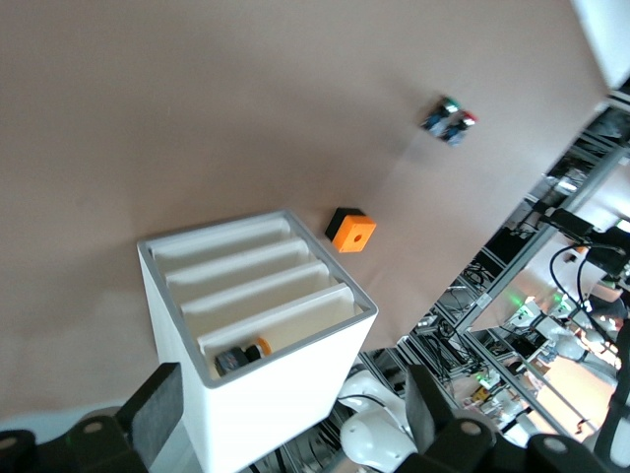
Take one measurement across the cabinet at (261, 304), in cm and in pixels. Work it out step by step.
Actual span ≈ 42.7 cm
Edge pixels: (243, 218), (291, 438)
Span in pixels = √((291 − 243)² + (438 − 218)²) = 225 px
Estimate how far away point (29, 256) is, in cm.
54.1
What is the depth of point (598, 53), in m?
1.044
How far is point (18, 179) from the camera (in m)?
0.473
